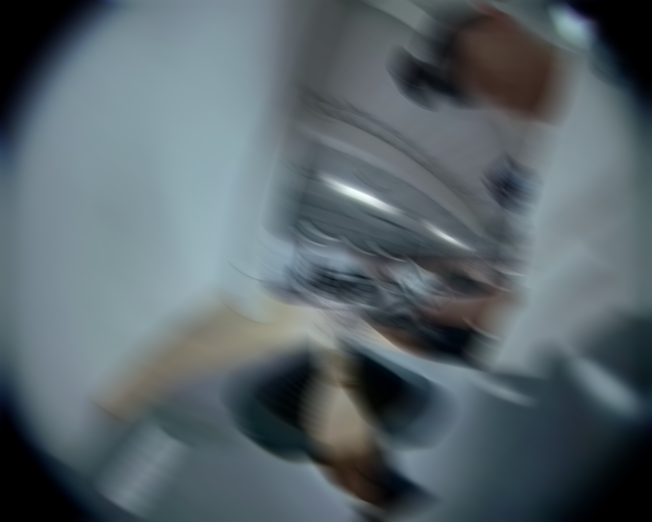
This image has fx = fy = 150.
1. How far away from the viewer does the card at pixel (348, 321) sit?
1.2 feet
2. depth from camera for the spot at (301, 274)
15.0 feet
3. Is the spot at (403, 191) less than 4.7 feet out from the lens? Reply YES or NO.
NO
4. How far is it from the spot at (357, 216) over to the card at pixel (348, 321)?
14.2 feet
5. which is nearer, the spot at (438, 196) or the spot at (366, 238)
the spot at (438, 196)
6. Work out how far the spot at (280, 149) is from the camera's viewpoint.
4.1 feet
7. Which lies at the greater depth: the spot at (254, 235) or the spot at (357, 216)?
the spot at (357, 216)
